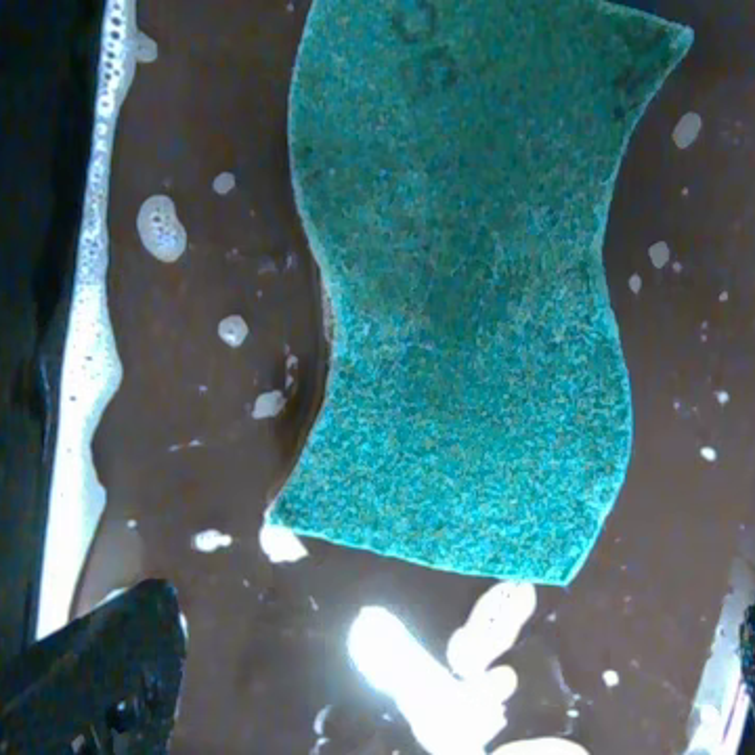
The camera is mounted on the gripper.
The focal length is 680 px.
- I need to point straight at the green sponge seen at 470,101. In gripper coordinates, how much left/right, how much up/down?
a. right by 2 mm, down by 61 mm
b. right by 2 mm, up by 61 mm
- b
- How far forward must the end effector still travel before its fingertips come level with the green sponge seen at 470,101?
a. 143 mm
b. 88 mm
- b
